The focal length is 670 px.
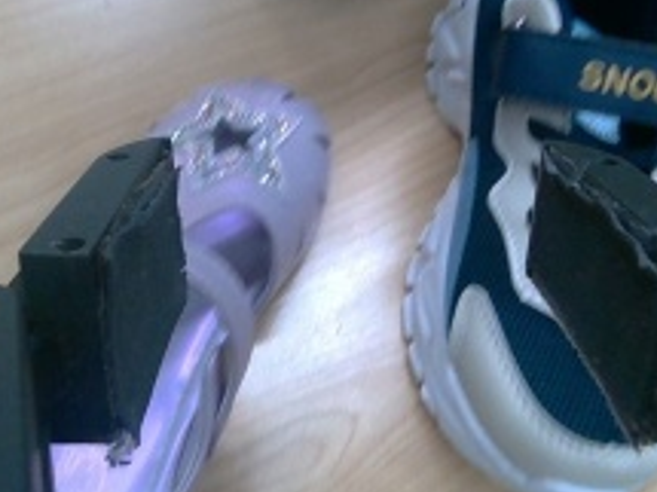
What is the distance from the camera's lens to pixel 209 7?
29.8 centimetres

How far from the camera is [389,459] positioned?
0.22 meters

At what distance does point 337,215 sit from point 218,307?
4.17 inches

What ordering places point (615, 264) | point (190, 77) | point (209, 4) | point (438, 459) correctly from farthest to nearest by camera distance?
1. point (209, 4)
2. point (190, 77)
3. point (438, 459)
4. point (615, 264)

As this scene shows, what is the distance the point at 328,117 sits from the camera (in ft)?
0.91

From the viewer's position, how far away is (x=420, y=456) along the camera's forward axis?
21.8cm

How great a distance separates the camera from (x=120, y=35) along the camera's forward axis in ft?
0.93

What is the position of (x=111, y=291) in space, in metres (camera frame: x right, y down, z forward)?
(-0.025, 0.005, 0.077)

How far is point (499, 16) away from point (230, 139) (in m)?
0.10

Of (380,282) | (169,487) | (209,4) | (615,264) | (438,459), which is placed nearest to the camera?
(615,264)

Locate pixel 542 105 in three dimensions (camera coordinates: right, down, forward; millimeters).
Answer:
(62, -41, 192)

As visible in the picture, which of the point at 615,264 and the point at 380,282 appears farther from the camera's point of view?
the point at 380,282

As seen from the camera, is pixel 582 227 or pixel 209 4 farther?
pixel 209 4

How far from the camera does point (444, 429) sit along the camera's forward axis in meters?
0.21

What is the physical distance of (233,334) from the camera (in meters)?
0.16

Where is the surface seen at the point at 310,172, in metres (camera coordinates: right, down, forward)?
(-0.006, -0.025, 0.221)

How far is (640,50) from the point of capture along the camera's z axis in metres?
0.18

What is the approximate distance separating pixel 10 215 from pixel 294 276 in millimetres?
105

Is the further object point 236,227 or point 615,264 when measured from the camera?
point 236,227

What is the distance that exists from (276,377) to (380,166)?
0.10 m

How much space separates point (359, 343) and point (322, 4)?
167 mm

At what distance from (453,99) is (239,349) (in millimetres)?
156

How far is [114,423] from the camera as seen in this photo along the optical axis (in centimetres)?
8.1
